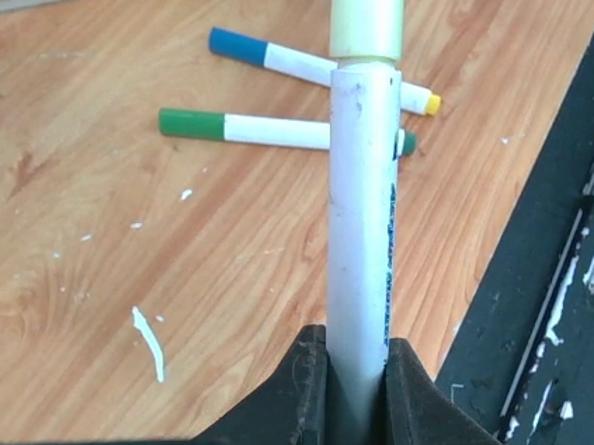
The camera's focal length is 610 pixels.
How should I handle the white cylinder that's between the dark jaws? Hold it firmly but gently by its body, so it doesn't slip or get squashed.
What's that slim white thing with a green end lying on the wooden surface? A marker pen
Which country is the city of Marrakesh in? Marrakesh is in Morocco.
depth of point (430, 308)
(in cm) A rough figure will do. 26
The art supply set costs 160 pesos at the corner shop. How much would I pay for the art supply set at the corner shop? You would pay 160 pesos.
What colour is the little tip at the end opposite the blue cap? Yellow
Say whether the spot seen at (364, 183) is located less than 6.5 centimeters from the camera that shot this. (Y/N) N
